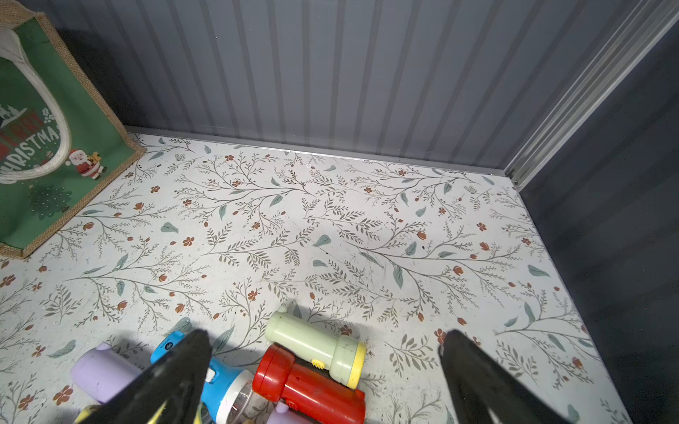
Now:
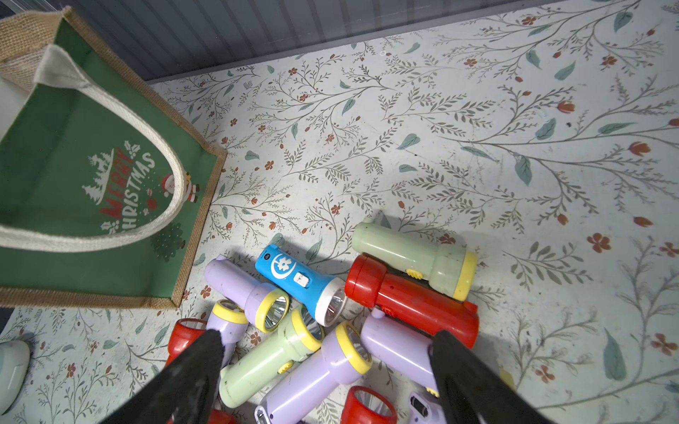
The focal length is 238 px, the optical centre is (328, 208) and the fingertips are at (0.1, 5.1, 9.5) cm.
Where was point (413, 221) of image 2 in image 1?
[320, 312]
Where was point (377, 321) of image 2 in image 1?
[281, 416]
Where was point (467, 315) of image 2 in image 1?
[357, 403]
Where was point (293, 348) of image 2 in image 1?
out of view
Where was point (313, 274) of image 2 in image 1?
[221, 366]
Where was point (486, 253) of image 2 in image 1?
[373, 343]
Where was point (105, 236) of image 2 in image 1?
out of view
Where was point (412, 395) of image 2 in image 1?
out of view
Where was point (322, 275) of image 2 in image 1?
[230, 367]
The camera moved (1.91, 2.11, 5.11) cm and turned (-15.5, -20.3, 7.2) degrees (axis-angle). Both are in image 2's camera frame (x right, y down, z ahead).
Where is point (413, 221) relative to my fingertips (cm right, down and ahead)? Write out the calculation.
In image 1: (320, 312)
Lens distortion: small, but non-square pixels can throw off triangulation
Depth by eye ≈ 28.0 cm
Right of the camera = (x - centre x) × depth / focal length = (413 - 328) × 28.0 / 238 = 10.0 cm
Down from the camera = (y - centre y) × depth / focal length = (221 - 208) × 28.0 / 238 = 1.5 cm
From the fingertips = (right, down, depth) - fingertips = (10.0, 1.5, 28.0) - (0.1, 5.1, 9.5) = (9.9, -3.6, 18.5) cm
If I closed now, would that point be between the fingertips? no
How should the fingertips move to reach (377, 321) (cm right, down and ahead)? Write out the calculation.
In image 1: (281, 416)
Lens distortion: small
Corrected for the turn = (281, 416) rotated by (15.5, 20.3, -7.2) degrees = (386, 322)
Parallax in x = 386 - 377 = 9 px, too small to triangulate
Depth by eye ≈ 22.7 cm
Right of the camera ≈ 4.7 cm
Down from the camera ≈ 10.1 cm
From the fingertips = (right, down, depth) - fingertips = (4.7, 10.1, 22.7) - (0.1, 5.1, 9.5) = (4.6, 5.0, 13.2) cm
If I closed now, would that point be between the fingertips? no
